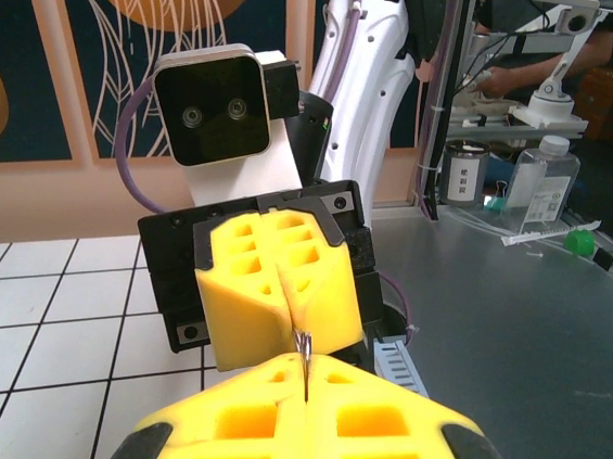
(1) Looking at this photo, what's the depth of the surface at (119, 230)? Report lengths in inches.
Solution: 29.7 inches
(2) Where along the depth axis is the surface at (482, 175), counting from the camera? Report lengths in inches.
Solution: 31.2 inches
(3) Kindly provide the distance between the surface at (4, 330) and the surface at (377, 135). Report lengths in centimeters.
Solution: 49.7 centimeters
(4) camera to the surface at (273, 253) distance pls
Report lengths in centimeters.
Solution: 13.9 centimeters
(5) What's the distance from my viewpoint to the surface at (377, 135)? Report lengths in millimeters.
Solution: 412 millimeters
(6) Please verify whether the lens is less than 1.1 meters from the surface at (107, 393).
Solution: yep
